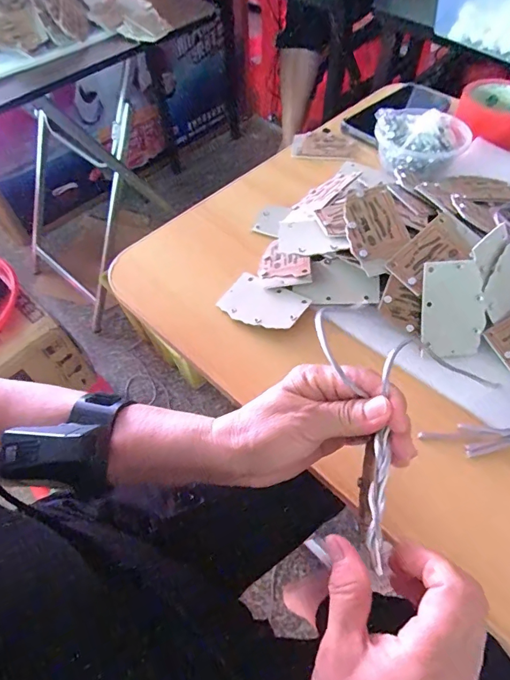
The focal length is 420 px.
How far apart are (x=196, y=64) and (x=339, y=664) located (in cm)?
179.0

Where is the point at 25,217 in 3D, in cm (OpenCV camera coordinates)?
(-87.6, -46.3, 160.7)

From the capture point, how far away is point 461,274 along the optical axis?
1.214ft

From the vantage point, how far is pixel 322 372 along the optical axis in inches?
10.72

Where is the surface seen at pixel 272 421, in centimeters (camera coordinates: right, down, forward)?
(1.0, 5.2, 25.9)

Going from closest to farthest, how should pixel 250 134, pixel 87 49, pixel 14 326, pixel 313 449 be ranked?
pixel 313 449 < pixel 14 326 < pixel 87 49 < pixel 250 134

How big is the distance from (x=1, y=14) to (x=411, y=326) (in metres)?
0.900

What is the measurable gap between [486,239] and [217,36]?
1.516m

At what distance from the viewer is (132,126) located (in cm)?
157.6

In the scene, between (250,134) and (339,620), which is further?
(250,134)

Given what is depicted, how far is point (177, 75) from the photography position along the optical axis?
1.517m

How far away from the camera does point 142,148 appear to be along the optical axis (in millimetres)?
1677

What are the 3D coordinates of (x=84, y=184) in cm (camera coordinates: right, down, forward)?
(-62.2, -56.0, 153.9)

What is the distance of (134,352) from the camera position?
1277mm

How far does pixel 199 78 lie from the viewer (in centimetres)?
160.0

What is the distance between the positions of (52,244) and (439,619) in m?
1.733

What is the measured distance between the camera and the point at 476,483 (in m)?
0.325

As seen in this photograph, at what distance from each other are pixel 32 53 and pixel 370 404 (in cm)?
90.9

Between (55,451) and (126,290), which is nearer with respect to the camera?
(55,451)

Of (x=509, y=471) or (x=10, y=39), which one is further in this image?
(x=10, y=39)

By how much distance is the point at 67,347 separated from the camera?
761 millimetres

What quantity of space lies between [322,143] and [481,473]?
0.472 meters

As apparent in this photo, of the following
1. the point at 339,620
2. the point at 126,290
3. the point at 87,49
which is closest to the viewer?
the point at 339,620
